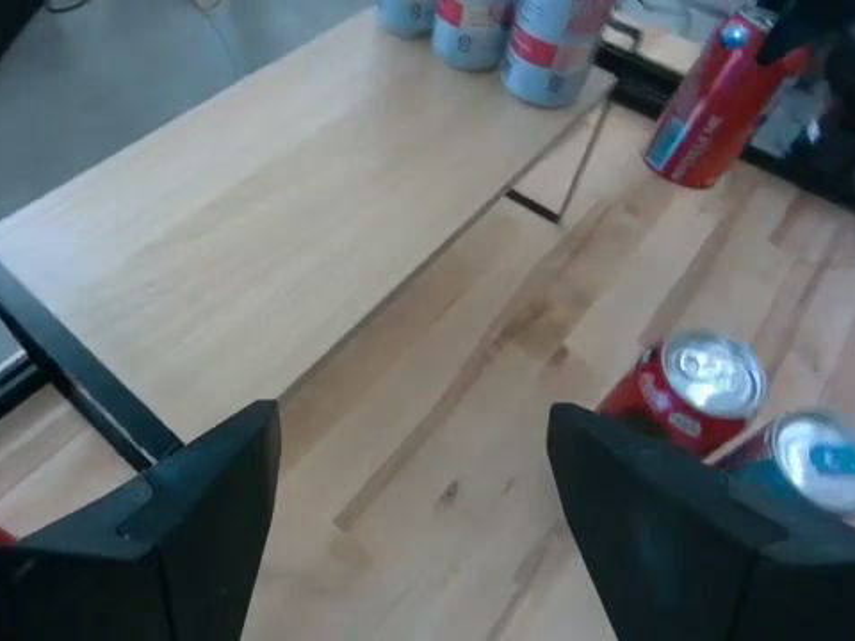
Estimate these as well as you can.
<question>gripper needs to close in on the tall white can seen at (x=542, y=34) — up or down in the frame?</question>
<answer>Up.</answer>
<question>Camera stays still; the red can seen at (x=688, y=397) moves. Right or left to be horizontally centred?</question>
<answer>Left.</answer>
<question>In the wrist camera image, does the red can seen at (x=688, y=397) need to be moved right or left to be at the tall white can seen at (x=542, y=34)?</question>
<answer>Left.</answer>
<question>For the red can seen at (x=688, y=397) to reach the tall white can seen at (x=542, y=34), which vertical direction in the image does it need to move?</question>
<answer>Up.</answer>
